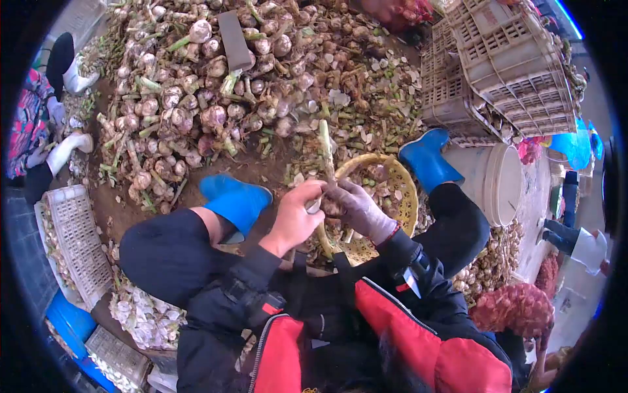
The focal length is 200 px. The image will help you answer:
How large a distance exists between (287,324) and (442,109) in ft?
2.385

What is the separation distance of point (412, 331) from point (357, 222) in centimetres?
20.3

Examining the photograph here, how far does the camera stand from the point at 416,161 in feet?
1.940

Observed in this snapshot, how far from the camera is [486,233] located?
0.321 metres

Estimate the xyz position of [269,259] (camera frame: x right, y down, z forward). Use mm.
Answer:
(-66, 106, 290)

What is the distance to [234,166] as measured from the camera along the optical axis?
597 mm

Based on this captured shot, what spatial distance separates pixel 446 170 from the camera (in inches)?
20.33

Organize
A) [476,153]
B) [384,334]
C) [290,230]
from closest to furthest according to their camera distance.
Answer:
[384,334] < [290,230] < [476,153]

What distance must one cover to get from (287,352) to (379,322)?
0.127m

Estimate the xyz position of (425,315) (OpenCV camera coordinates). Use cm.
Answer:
(18.1, 20.3, 23.9)

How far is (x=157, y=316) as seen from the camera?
50.0 centimetres

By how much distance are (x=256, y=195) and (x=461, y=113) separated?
0.690 m

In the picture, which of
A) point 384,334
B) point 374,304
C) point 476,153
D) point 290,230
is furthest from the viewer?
point 476,153

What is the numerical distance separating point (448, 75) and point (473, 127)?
0.205m

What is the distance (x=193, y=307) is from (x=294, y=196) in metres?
0.243

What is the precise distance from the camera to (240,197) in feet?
1.551

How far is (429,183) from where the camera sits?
20.68 inches

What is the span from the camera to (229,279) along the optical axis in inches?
10.46

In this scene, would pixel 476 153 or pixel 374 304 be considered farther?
pixel 476 153

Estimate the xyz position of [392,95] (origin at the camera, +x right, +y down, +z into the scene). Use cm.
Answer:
(29.5, -34.7, 64.1)

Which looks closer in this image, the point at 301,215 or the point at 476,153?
the point at 301,215

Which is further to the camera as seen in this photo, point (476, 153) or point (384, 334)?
point (476, 153)

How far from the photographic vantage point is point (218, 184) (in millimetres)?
525
